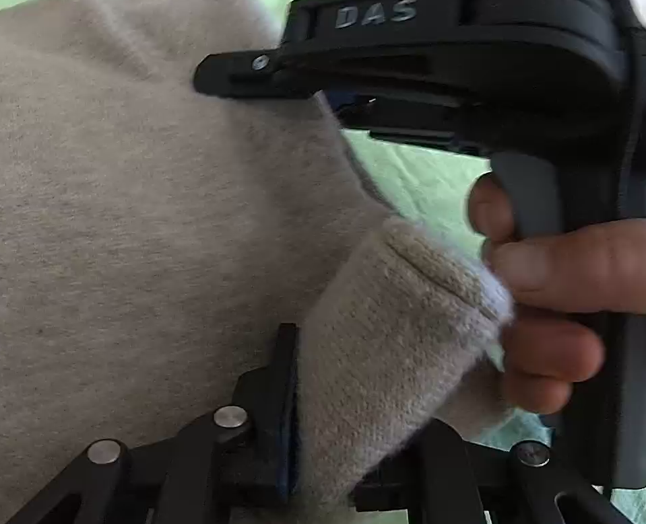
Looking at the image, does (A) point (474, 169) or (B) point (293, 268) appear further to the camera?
(A) point (474, 169)

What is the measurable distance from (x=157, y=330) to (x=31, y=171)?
0.069 metres

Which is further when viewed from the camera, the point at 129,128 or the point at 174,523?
the point at 129,128

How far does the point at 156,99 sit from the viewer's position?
143 mm

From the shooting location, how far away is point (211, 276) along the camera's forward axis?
12.7cm

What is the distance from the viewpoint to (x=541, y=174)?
0.098 meters

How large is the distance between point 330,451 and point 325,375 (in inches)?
0.61

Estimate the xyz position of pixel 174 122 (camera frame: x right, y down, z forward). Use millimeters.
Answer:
(-56, -51, 142)

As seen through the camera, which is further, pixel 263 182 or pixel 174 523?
pixel 263 182

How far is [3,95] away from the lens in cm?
11.2

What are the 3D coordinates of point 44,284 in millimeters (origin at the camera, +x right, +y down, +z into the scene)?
(-83, 8, 104)

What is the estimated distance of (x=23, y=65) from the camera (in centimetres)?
12.1

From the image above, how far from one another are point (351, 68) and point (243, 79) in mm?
58

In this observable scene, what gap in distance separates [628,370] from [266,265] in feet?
0.379

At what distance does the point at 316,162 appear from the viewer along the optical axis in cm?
14.4

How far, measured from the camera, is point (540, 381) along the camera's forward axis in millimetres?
104

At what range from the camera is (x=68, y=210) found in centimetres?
11.4

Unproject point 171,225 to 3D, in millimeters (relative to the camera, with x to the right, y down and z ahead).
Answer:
(-49, -11, 128)

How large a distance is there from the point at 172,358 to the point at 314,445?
56 mm

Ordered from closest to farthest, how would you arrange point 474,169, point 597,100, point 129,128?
point 597,100 < point 129,128 < point 474,169

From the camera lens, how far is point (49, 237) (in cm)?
10.9

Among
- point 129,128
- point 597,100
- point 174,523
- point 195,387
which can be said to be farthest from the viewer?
point 129,128

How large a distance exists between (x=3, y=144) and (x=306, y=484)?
13.9 cm
